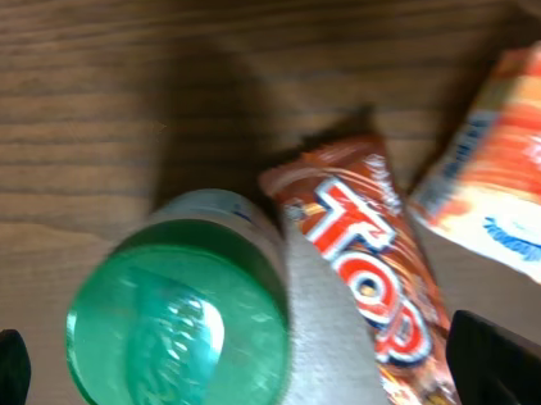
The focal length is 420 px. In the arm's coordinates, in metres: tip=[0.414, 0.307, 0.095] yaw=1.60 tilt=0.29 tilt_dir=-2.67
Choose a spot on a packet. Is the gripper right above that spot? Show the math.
Packet: at (517, 191)
Spot straight below the gripper: (233, 331)
Error right in the image ≈ 0.094 m
Error up in the image ≈ 0.031 m
Image right, in the arm's axes = (cos(yaw), sin(yaw)) = (cos(1.60), sin(1.60)) = (-0.029, 1.000)
Image up, in the arm's axes = (-sin(yaw), cos(yaw)) = (-1.000, -0.029)
Move = error right × image right + error up × image up = 0.094 × (-0.029, 1.000) + 0.031 × (-1.000, -0.029) = (-0.034, 0.093) m
Target = tip + move = (0.414, 0.307) + (-0.034, 0.093) = (0.380, 0.400) m
Distance to move = √((-0.034)² + 0.093²) = 0.099 m
Lined up (within 0.02 m)? 0.099 ≥ 0.02, so no
